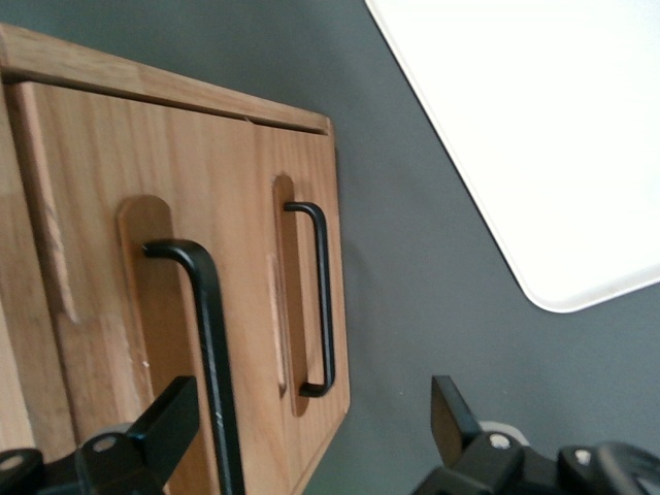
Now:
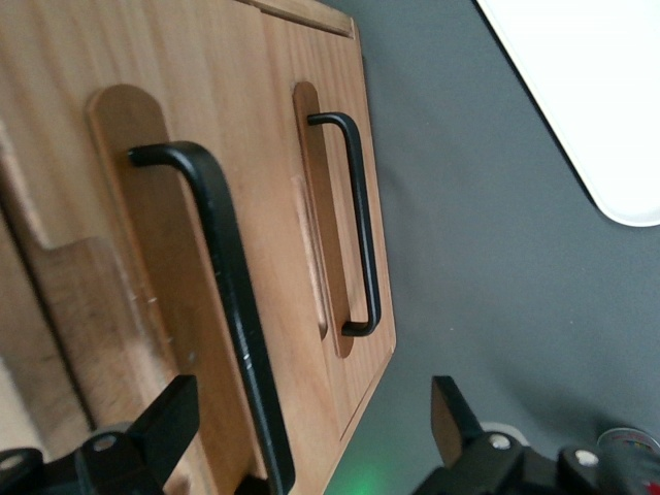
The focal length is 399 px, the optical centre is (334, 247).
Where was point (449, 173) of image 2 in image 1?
[403, 253]
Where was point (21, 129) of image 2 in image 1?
[70, 233]
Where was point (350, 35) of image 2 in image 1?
[325, 132]
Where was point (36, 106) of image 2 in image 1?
[83, 216]
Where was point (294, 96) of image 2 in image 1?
[273, 187]
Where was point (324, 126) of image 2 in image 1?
[296, 213]
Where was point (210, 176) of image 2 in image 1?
[206, 271]
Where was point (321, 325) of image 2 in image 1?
[280, 385]
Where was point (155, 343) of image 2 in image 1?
[142, 400]
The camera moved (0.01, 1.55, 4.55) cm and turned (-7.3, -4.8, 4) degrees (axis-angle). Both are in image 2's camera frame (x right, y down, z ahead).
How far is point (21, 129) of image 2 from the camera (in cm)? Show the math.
Same point in image 1: (70, 233)
Lens distortion: small
With the camera's turn undone = (70, 233) rotated by (7.3, 4.8, -4) degrees = (111, 200)
Disparity in x = 111 − 21 = 90 px
Pixels from centre = 111 − 334 = -223 px
Depth = (focal length × move right − pixels from centre × move ahead) ÷ disparity = (399 × 0.01 − (-223) × 4.55) ÷ 90 = (3.99 − (-1014.65)) ÷ 90 = 1018.64 ÷ 90 = 11.3 cm
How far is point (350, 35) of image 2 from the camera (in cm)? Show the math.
Same point in image 1: (325, 132)
Lens distortion: small
With the camera's turn undone = (325, 132) rotated by (7.3, 4.8, -4) degrees = (349, 74)
Disparity in y = 74 − 35 = 39 px
Pixels from centre = 74 − 247 = -173 px
Depth = (focal length × move down − pixels from centre × move ahead) ÷ disparity = (399 × 1.55 − (-173) × 4.55) ÷ 39 = (618.45 − (-787.15)) ÷ 39 = 1405.6 ÷ 39 = 36.0 cm
